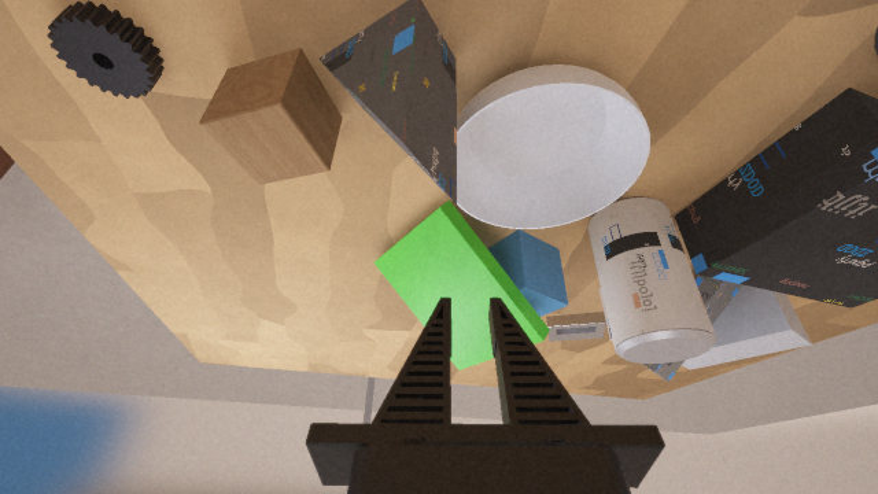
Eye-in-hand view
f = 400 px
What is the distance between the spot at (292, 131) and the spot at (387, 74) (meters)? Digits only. 0.070
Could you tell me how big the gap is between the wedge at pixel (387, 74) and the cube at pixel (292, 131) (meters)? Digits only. 0.006
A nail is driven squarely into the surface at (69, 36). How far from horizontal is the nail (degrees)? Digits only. 90
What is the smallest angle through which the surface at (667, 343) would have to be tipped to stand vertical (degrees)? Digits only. 89
